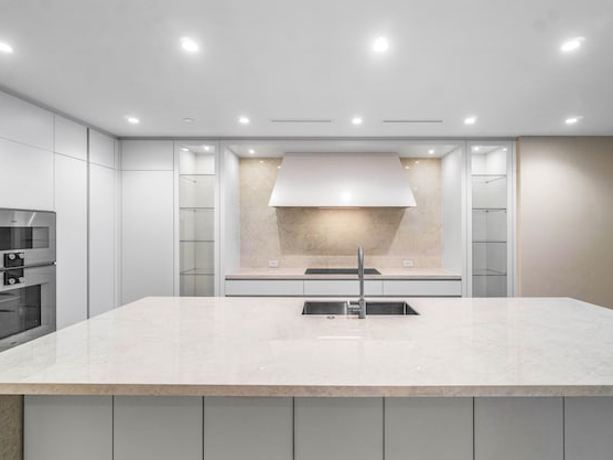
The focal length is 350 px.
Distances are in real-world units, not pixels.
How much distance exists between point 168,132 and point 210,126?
22.4 inches

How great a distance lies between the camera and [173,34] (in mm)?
1883

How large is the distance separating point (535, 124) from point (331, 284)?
8.46 feet

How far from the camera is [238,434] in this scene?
120 cm

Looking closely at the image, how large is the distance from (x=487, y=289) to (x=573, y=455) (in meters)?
2.99

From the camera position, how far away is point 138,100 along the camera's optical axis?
2.86 m

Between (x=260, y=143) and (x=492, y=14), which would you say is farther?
(x=260, y=143)

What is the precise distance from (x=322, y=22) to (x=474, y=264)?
313 cm

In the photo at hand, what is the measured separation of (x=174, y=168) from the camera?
13.1 ft

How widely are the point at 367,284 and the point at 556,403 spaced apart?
2715mm

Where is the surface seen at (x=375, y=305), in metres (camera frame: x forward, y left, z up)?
(2.13, -0.42, -0.46)

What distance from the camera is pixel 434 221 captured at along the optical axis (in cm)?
445

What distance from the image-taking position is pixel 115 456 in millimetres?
1214

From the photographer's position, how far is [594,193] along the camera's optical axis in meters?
3.69

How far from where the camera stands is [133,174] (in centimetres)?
399

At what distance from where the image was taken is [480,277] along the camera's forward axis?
3871 millimetres

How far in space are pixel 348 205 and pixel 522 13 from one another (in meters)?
2.44

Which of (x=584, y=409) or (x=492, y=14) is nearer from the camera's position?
(x=584, y=409)

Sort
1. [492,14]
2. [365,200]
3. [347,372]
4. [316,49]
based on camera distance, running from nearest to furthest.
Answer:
[347,372], [492,14], [316,49], [365,200]

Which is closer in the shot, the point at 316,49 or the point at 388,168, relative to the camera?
the point at 316,49

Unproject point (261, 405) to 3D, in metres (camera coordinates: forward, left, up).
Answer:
(1.20, 0.15, -0.60)

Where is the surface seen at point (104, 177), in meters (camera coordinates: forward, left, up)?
(3.73, 2.10, 0.55)

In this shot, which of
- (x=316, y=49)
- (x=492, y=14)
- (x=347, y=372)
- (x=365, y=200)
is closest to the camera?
(x=347, y=372)
